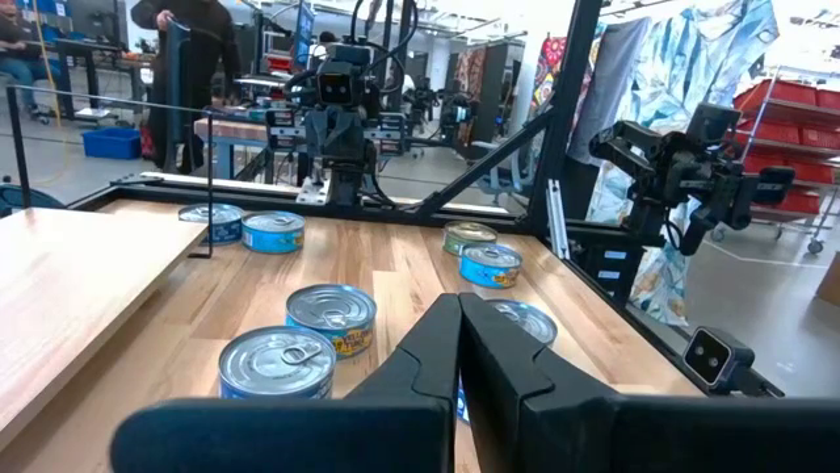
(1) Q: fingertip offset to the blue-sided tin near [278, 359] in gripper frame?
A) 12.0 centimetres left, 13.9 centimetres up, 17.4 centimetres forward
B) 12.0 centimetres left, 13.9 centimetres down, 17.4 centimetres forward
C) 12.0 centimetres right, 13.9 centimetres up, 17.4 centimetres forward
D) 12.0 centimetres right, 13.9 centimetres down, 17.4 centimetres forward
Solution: B
